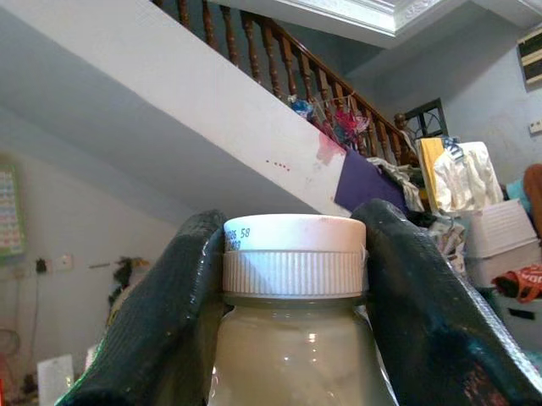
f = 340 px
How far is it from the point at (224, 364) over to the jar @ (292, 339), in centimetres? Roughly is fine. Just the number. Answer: 2
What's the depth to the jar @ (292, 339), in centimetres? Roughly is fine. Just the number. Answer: 7
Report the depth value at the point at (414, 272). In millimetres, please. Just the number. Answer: 64
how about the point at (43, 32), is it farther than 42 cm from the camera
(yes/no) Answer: yes
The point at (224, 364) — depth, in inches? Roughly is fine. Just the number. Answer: 3
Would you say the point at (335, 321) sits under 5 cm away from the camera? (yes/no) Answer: no
